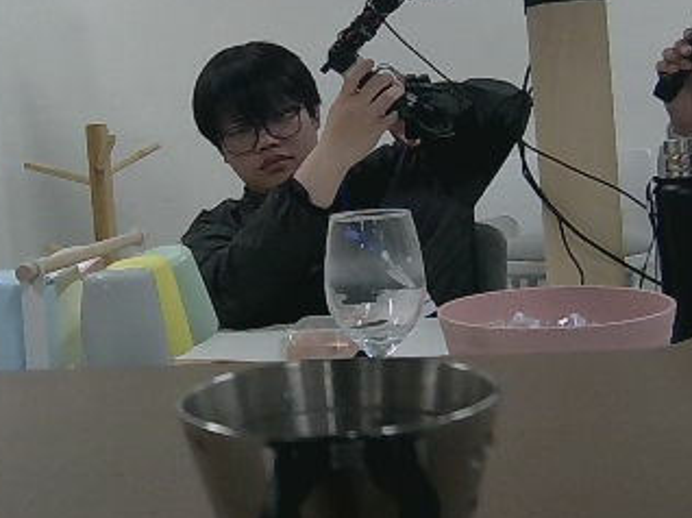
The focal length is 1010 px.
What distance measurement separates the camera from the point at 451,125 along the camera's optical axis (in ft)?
4.682

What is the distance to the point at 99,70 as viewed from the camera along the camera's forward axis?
266.0cm

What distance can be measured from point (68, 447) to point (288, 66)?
1152mm

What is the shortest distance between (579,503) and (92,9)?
8.127ft

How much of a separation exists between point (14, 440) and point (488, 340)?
1.246 ft

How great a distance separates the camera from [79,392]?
2.165 ft

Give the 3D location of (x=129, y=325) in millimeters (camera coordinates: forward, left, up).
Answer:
(794, 170, -52)

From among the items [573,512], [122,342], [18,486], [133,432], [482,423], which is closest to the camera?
[482,423]

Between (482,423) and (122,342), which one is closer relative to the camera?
(482,423)

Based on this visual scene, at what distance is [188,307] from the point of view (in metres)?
0.907

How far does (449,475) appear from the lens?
0.448ft

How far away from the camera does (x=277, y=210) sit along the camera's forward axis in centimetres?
140.0

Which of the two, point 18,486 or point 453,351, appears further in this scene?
point 453,351

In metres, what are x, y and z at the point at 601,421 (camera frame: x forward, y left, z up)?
(0.517, -0.128, -0.081)

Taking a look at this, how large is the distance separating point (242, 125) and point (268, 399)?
1.454 m

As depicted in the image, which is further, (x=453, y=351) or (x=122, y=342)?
(x=453, y=351)

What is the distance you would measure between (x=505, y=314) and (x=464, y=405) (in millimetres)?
795

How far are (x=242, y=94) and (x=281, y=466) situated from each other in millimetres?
1489

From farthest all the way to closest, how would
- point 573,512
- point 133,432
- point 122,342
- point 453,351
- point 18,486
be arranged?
point 453,351
point 122,342
point 133,432
point 18,486
point 573,512

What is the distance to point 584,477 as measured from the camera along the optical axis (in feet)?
1.455

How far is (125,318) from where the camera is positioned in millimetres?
793

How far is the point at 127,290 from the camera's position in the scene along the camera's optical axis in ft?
2.607

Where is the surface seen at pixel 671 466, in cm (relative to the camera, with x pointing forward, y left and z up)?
(44.8, -14.0, -8.9)
